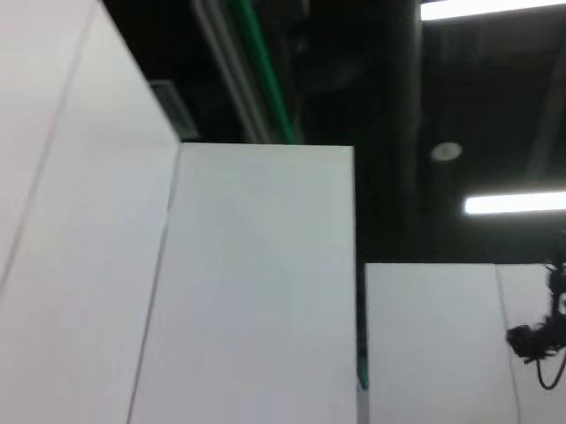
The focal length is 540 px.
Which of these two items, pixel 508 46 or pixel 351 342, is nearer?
pixel 351 342

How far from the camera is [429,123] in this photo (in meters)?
3.247

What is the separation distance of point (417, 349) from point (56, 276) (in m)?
0.988

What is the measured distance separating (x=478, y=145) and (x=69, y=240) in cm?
304.2

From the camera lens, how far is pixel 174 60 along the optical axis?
8.196ft

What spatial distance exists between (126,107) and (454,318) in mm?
1004

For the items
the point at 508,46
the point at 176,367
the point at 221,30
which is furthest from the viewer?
the point at 508,46

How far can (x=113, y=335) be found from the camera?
84.7cm

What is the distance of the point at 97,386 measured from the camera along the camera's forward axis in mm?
802

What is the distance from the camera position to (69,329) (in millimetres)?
743

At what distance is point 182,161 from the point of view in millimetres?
1128

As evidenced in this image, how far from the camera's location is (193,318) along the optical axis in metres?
0.949

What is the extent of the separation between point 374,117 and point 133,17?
4.750ft

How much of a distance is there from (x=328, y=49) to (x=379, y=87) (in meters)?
0.412

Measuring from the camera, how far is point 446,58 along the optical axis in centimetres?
285.9

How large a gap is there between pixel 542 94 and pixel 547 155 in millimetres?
510

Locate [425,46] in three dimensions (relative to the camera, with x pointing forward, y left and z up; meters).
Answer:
(2.809, -0.768, 0.872)

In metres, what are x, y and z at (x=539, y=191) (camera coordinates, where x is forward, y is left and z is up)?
(3.490, -1.684, 0.149)

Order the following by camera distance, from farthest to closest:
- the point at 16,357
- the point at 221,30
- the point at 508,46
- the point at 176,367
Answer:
1. the point at 508,46
2. the point at 221,30
3. the point at 176,367
4. the point at 16,357

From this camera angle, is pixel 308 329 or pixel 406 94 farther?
pixel 406 94

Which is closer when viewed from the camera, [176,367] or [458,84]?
[176,367]

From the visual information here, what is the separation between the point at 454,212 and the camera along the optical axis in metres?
3.702

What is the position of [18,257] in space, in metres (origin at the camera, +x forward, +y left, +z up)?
(0.644, 0.306, -0.051)
